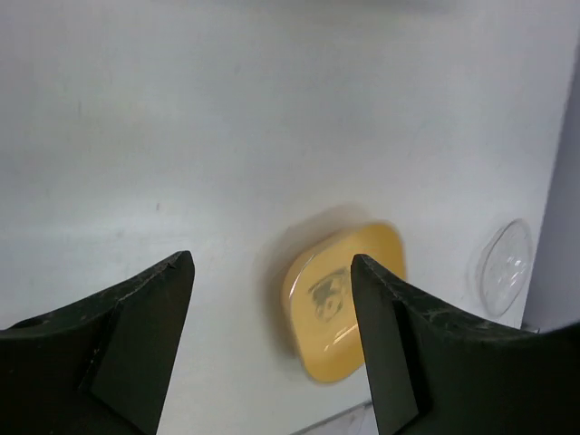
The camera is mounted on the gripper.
Checking: how far is the yellow plate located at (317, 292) from my camera right now?
(A) 612 mm (B) 342 mm (C) 191 mm (D) 1096 mm
B
Measure the sideways offset of the yellow plate from the jaws.
(A) 38 mm right (B) 38 mm left
A
